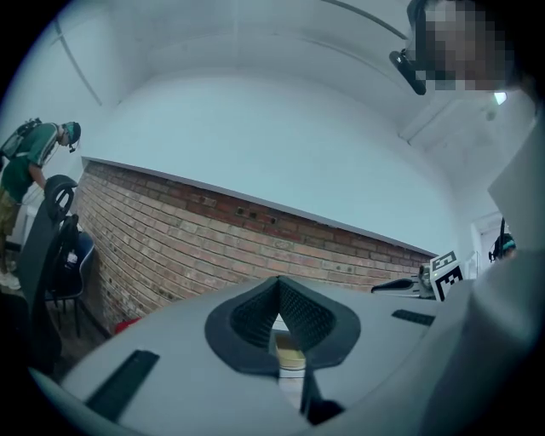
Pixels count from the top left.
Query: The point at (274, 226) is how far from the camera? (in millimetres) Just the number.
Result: 728
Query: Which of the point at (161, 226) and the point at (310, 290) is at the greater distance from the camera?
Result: point at (161, 226)
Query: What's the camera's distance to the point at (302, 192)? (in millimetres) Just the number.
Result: 657
